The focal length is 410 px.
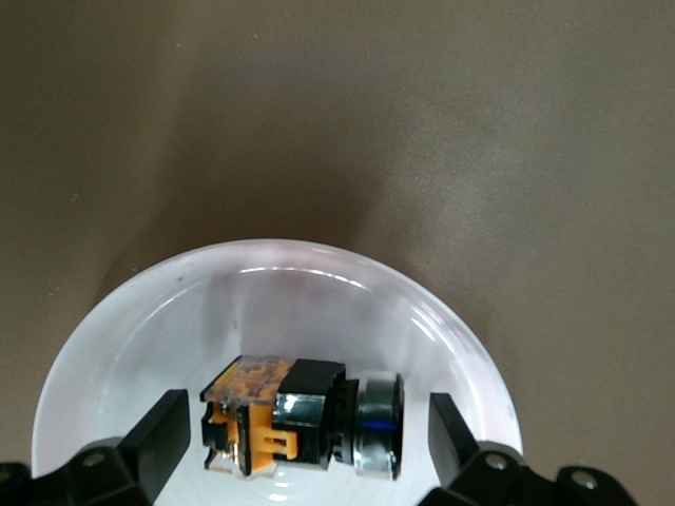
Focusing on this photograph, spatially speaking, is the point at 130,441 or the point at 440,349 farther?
the point at 440,349

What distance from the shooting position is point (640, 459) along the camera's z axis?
0.172 metres

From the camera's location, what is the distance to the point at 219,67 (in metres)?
0.150

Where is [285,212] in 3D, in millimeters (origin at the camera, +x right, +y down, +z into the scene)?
(-21, -16, 158)

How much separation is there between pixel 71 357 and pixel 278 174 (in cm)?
10.5

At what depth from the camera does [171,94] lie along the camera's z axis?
151mm

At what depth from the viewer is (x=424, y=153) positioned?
0.504 ft

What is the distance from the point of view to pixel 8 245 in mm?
162

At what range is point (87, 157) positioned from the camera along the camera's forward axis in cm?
15.6

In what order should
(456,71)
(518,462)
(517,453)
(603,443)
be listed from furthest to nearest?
(603,443)
(456,71)
(517,453)
(518,462)

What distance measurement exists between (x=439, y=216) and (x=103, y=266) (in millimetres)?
134

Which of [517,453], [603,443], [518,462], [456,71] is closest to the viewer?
[518,462]

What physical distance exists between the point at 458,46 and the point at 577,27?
0.141 ft

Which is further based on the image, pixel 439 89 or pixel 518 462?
pixel 439 89

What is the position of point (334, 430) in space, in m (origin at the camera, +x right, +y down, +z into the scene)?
(-0.002, 0.057, 0.132)

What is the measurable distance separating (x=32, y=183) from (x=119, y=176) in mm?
35

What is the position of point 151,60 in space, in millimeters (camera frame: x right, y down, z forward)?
(-70, -72, 149)

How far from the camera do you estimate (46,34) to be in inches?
5.85

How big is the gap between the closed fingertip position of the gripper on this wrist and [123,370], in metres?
0.078

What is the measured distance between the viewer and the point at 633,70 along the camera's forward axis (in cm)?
14.7

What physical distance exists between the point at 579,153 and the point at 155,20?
16.4 centimetres

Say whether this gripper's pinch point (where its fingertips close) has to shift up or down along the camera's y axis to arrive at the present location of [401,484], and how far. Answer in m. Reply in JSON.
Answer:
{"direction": "down", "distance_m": 0.038}

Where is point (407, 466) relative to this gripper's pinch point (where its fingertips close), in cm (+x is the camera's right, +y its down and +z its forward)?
(3.9, 2.9, 0.6)

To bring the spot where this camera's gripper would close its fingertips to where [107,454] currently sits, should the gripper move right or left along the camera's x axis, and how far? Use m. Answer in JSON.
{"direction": "left", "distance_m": 0.052}

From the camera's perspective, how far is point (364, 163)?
0.154 metres

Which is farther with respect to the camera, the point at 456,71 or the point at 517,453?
the point at 456,71

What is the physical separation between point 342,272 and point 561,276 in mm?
87
